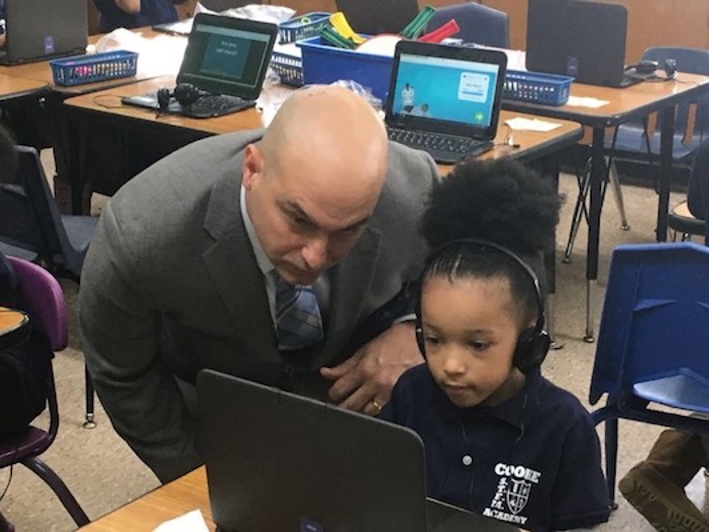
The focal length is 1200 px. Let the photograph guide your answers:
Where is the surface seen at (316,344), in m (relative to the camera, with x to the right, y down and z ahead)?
(-0.06, 0.13, 2.02)

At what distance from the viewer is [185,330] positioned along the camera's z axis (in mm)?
2023

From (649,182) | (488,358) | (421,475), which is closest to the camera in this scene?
(421,475)

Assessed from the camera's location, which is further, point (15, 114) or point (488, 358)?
point (15, 114)

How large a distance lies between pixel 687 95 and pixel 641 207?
1186 mm

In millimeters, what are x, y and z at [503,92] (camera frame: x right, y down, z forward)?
(436, -508, 3530)

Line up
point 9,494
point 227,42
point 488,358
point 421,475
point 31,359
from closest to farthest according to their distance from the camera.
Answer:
1. point 421,475
2. point 488,358
3. point 31,359
4. point 9,494
5. point 227,42

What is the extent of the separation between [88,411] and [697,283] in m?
1.77

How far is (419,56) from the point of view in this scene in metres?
3.43

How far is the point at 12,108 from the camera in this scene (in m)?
4.19

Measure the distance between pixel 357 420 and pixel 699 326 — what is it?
4.35ft

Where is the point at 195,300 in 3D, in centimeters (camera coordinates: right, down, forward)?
(-25, 5, 191)

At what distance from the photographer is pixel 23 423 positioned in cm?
234

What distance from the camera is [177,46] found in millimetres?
4853

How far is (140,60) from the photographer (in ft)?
14.9

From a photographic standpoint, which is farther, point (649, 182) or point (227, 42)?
point (649, 182)

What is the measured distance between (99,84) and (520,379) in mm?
2820

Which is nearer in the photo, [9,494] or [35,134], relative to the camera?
[9,494]

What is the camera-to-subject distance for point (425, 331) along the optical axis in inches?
64.9

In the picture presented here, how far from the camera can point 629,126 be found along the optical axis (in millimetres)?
4722

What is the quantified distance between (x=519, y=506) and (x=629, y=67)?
295cm

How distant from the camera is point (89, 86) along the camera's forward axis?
13.5 feet

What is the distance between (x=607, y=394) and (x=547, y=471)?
938mm
